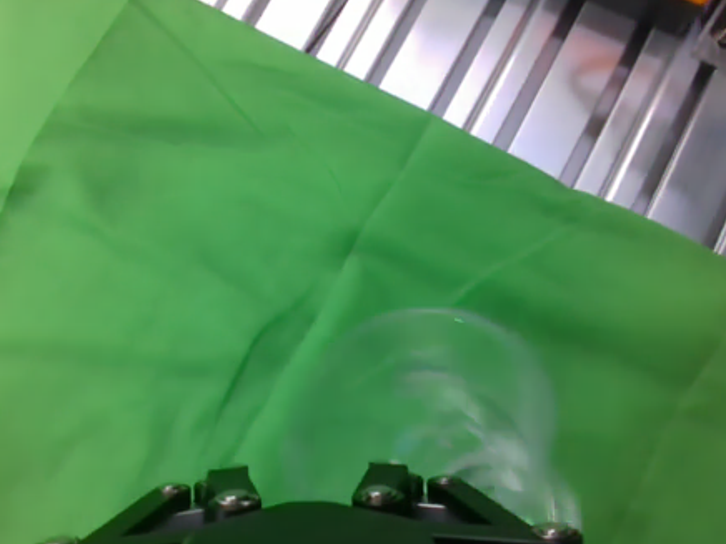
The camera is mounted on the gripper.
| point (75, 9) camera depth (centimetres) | 42 |
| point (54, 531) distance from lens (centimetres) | 36 |
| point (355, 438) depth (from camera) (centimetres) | 37 |
